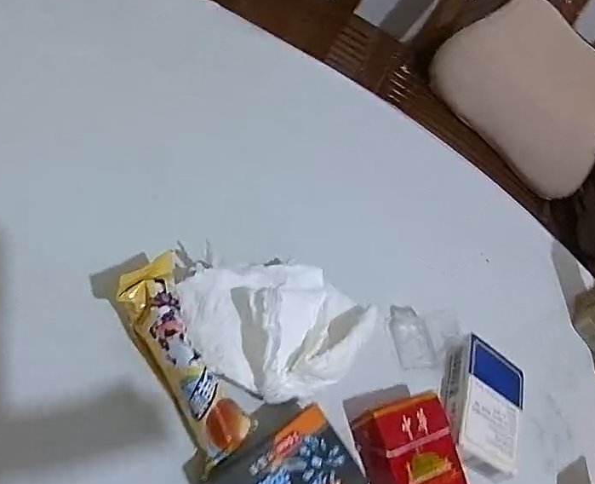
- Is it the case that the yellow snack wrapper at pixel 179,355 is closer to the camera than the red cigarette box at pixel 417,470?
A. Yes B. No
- A. Yes
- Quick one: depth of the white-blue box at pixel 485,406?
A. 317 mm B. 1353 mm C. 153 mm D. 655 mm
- A. 317 mm
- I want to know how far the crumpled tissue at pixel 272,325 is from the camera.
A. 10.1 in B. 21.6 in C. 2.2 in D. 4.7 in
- A. 10.1 in
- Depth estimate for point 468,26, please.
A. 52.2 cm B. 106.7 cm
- B. 106.7 cm
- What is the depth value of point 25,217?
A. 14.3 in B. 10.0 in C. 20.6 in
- B. 10.0 in
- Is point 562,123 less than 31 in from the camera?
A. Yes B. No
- B. No
